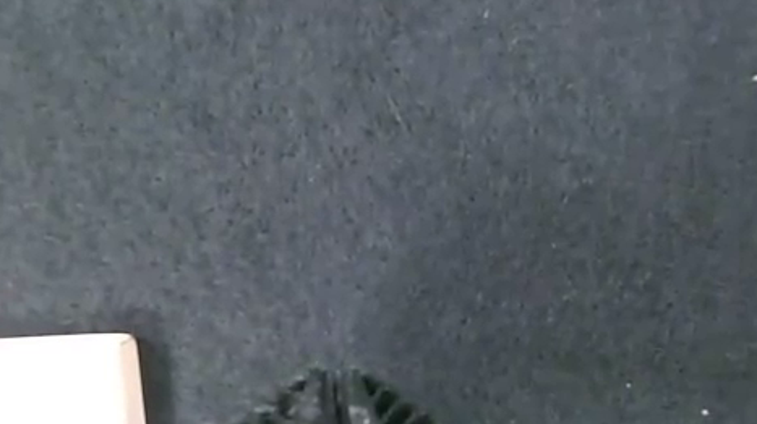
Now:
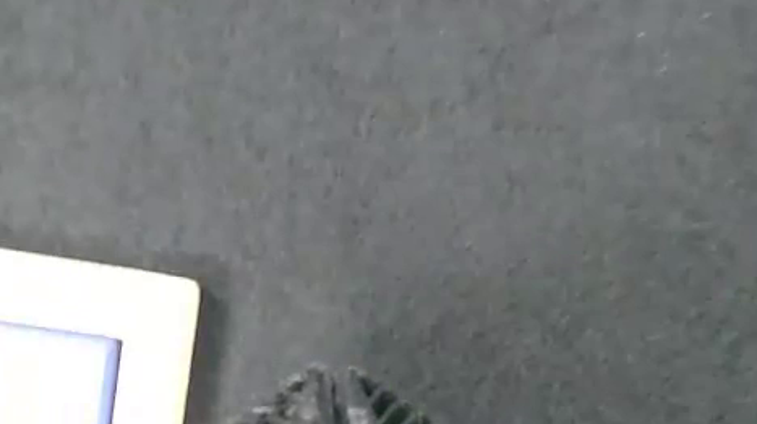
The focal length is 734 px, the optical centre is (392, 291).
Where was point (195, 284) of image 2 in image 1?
[129, 336]
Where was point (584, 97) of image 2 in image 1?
[444, 90]
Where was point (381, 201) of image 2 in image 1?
[280, 225]
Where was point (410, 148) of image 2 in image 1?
[296, 171]
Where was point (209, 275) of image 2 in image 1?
[143, 326]
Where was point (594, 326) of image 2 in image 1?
[504, 298]
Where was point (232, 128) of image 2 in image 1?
[133, 189]
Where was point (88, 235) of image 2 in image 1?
[30, 312]
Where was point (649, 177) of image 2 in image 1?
[523, 149]
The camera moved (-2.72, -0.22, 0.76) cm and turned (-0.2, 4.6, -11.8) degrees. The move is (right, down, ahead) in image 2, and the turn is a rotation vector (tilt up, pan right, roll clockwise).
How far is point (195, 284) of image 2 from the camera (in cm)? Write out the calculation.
In image 1: (129, 336)
Lens distortion: small
With the camera's turn undone = (129, 336) rotated by (0.2, -4.6, 11.8) degrees = (57, 272)
Parallax in x = 57 - 195 = -138 px
Pixels from centre = 57 - 392 = -335 px
Depth = (focal length · move right - pixels from centre · move ahead) / parallax = (734 · (-2.72) - (-335) · 0.76) / (-138) = (-1996.48 - (-254.6)) / (-138) = -1741.88 / (-138) = 12.6 cm
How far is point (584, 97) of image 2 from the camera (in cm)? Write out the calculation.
In image 1: (444, 90)
Lens distortion: small
With the camera's turn undone = (444, 90) rotated by (0.2, -4.6, 11.8) degrees = (426, 97)
Parallax in x = 426 - 584 = -158 px
Pixels from centre = 426 - 392 = 34 px
Depth = (focal length · move right - pixels from centre · move ahead) / parallax = (734 · (-2.72) - 34 · 0.76) / (-158) = (-1996.48 - 25.84) / (-158) = -2022.32 / (-158) = 12.8 cm
